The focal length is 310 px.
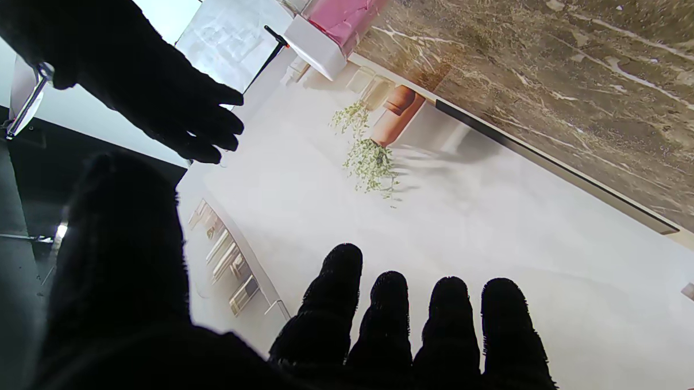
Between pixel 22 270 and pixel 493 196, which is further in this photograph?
pixel 22 270

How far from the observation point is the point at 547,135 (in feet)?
1.431

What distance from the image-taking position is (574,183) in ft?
1.756

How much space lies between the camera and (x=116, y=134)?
3.772 m

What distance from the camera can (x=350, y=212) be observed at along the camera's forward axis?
799 millimetres

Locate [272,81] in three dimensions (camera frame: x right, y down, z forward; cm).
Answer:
(-26.3, -40.2, 113.2)

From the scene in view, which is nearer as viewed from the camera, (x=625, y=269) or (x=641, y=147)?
(x=641, y=147)

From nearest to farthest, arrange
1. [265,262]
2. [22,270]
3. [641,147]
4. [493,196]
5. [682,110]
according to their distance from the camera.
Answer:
[682,110] → [641,147] → [493,196] → [265,262] → [22,270]

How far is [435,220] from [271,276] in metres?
0.482

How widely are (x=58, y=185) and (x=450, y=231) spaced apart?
413.7 cm

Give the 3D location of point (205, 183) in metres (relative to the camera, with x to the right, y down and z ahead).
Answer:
(-0.531, -0.043, 1.197)

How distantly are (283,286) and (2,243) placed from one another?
10.058 ft

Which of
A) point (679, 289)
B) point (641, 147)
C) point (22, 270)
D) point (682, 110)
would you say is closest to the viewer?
point (682, 110)

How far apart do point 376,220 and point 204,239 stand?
66.6 centimetres

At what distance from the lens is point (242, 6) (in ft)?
8.704

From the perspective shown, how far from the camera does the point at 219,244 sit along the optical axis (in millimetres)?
1044

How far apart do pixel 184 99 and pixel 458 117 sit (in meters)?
0.544

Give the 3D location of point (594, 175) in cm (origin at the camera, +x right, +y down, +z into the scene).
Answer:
(35.6, -2.8, 43.8)

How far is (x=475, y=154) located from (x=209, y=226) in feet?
2.922

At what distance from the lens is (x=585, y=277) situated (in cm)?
50.7

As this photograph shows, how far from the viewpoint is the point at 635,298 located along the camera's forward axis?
1.524 ft

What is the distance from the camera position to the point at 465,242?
629 mm

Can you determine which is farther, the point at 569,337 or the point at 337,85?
the point at 337,85
